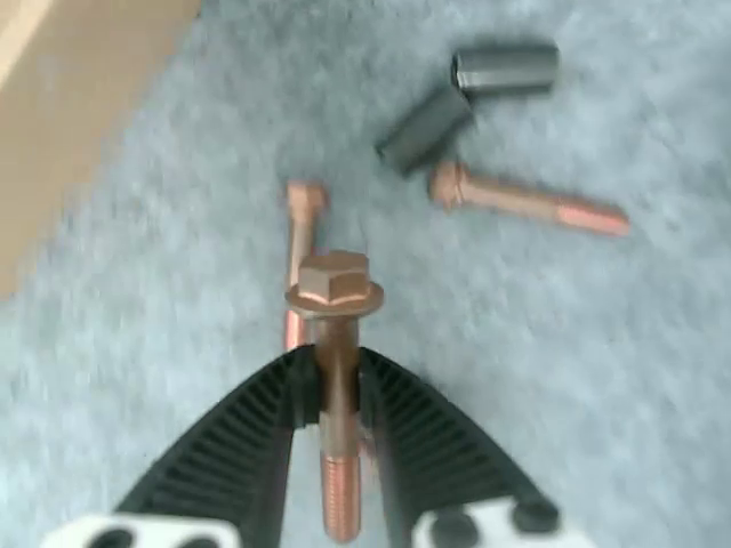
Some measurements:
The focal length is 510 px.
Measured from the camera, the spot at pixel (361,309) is 11.1 cm away.
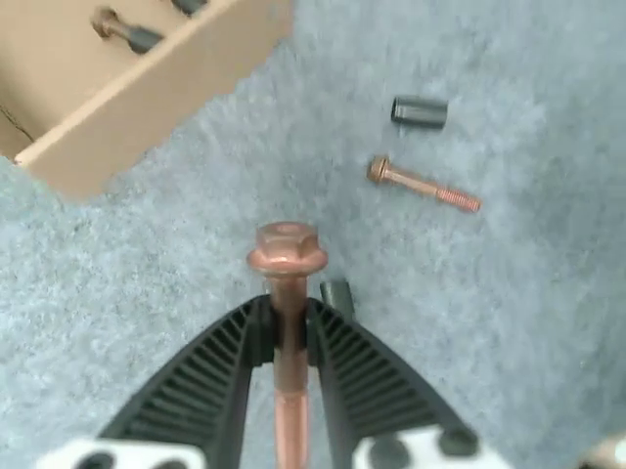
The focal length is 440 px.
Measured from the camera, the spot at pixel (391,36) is 31.6 cm away.
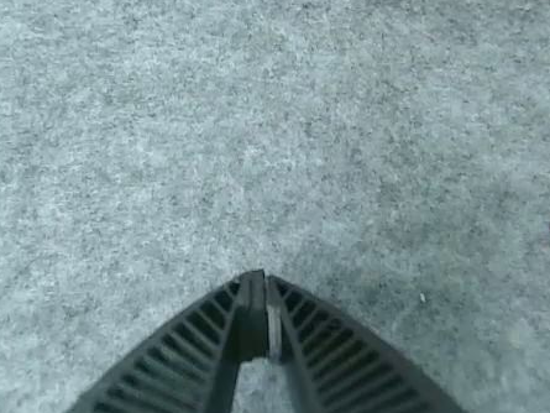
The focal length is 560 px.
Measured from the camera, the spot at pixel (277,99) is 21.1 cm away.
